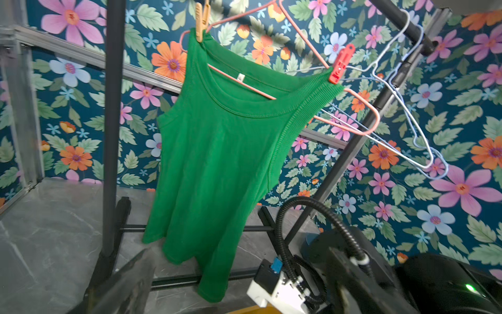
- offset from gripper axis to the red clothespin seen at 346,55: 13.1 centimetres to the right / 9.7 centimetres up
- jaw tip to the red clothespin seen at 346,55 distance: 25.0 centimetres
